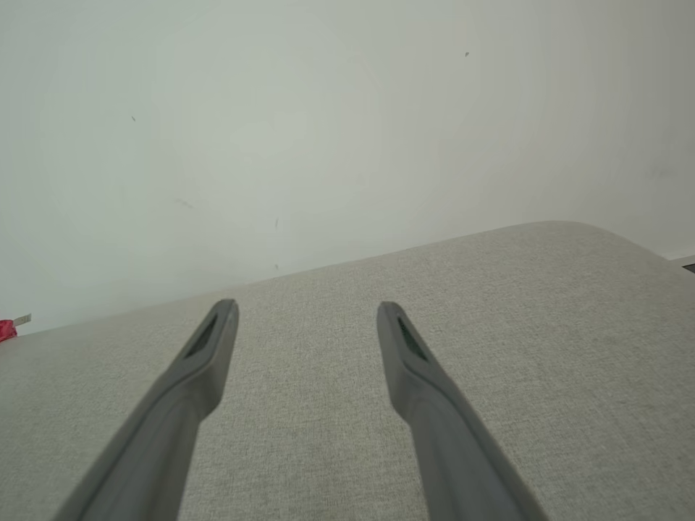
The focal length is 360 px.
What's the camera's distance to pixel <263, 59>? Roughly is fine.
From where the picture was taken, pixel <263, 59> is about 55 centimetres away.
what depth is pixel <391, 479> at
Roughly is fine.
Along the camera's viewing axis, pixel <391, 479> is 20 centimetres out.
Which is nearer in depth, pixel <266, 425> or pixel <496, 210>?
In this photo, of pixel <266, 425> and pixel <496, 210>, the one closer to the camera is pixel <266, 425>.
